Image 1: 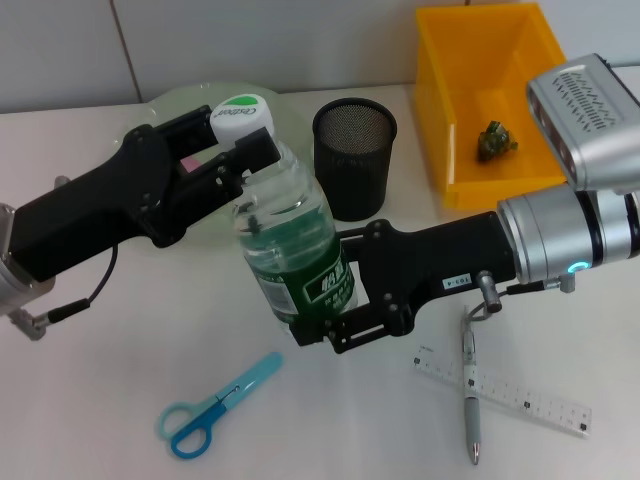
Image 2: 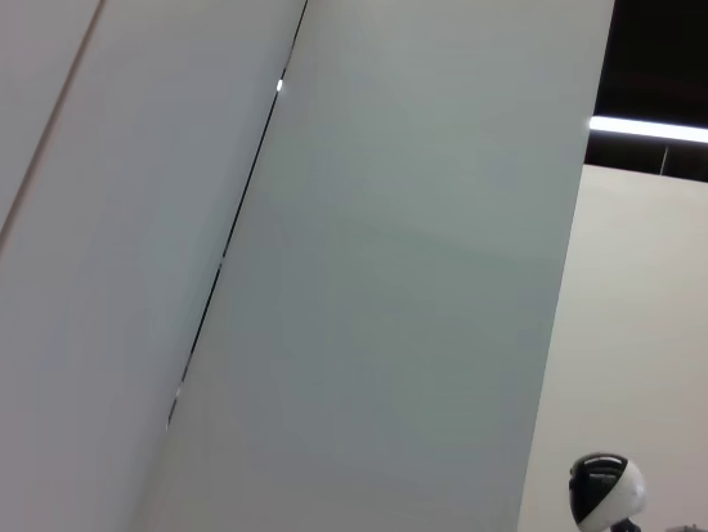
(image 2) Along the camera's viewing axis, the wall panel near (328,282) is 3 ft out.
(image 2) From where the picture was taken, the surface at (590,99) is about 3 ft away.
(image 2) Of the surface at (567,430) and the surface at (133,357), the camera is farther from the surface at (567,430).
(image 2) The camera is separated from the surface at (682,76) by 13 ft.
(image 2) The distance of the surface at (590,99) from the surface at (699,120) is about 11 ft.
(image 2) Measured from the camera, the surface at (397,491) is 3 ft away.
